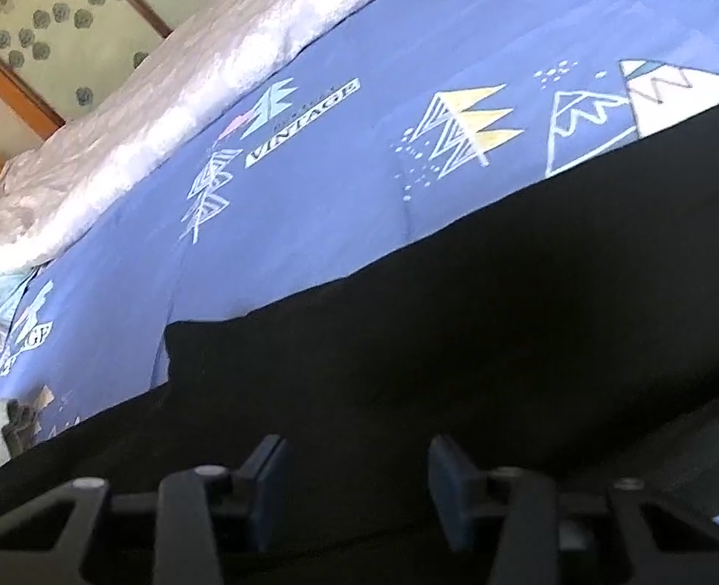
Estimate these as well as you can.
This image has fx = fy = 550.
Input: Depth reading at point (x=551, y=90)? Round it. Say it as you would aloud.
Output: Thirty-seven centimetres
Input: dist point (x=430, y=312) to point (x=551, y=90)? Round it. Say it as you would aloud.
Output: Twenty-two centimetres
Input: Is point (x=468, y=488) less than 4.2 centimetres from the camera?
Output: No
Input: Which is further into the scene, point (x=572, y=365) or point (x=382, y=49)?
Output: Point (x=382, y=49)
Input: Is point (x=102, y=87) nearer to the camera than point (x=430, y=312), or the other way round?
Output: Point (x=430, y=312)
